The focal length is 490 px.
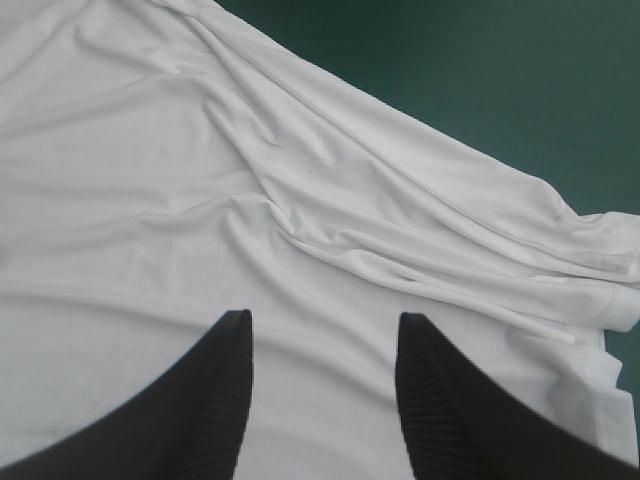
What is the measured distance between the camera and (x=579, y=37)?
1.378 ft

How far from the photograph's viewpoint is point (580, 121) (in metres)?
0.393

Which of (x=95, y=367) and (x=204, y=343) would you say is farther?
(x=95, y=367)

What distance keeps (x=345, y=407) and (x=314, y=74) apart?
0.869 ft

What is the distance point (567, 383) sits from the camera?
325 millimetres

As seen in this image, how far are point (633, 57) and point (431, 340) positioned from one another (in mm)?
416

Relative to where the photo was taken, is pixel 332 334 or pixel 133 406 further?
pixel 332 334

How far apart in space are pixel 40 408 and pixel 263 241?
190 mm

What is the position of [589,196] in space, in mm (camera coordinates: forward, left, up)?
(372, -202, 15)

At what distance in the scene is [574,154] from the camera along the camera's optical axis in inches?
15.13

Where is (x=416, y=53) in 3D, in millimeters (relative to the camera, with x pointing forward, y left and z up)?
(429, -84, 142)

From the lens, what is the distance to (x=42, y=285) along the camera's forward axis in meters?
0.373

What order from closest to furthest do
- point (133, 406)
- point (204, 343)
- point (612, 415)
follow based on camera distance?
point (133, 406), point (204, 343), point (612, 415)

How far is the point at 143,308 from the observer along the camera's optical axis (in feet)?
1.198

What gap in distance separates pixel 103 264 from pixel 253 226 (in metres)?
0.117

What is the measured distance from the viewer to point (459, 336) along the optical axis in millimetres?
346

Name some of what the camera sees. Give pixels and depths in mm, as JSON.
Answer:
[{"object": "creased white T-shirt", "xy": [150, 200], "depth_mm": 392}]

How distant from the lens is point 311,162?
401 mm
